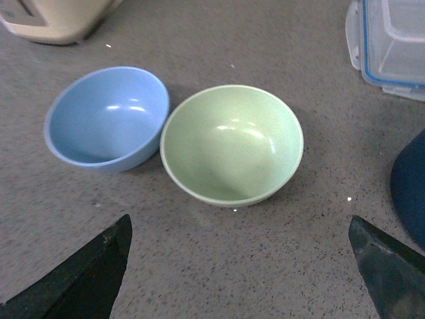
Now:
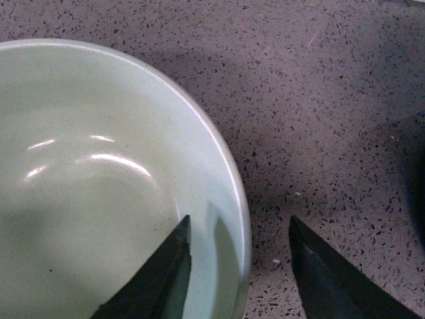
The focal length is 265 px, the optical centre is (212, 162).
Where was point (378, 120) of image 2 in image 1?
[374, 144]
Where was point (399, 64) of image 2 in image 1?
[389, 122]
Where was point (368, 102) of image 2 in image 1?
[369, 136]
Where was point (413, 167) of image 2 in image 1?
[390, 168]
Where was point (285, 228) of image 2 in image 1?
[317, 181]
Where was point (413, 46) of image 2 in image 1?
[398, 116]
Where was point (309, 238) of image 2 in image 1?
on the gripper
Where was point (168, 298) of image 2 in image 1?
on the gripper
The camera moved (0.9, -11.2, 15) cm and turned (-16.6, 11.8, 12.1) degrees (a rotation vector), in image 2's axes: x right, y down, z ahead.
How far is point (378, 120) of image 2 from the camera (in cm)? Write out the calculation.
Same point in image 1: (374, 144)
Lens distortion: small
With the camera's turn undone = (374, 144) rotated by (16.6, -11.8, -12.1) degrees = (301, 41)
Shift in y = 41 - 120 = -79 px
Pixels from centre = 41 - 162 = -121 px
Depth = (focal length · move down - pixels from centre · move ahead) / shift = (265 · (-11.2) - (-121) · 15) / (-79) = (-2968 - (-1815)) / (-79) = -1153 / (-79) = 14.6 cm
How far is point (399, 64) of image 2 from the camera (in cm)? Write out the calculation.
Same point in image 1: (389, 122)
Lens distortion: small
With the camera's turn undone = (389, 122) rotated by (16.6, -11.8, -12.1) degrees = (313, 15)
Shift in x = 313 - 399 = -86 px
Pixels from centre = 313 - 212 = 101 px
Depth = (focal length · move right - pixels from centre · move ahead) / shift = (265 · 0.9 - 101 · 15) / (-86) = (238.5 - 1515) / (-86) = -1276.5 / (-86) = 14.8 cm
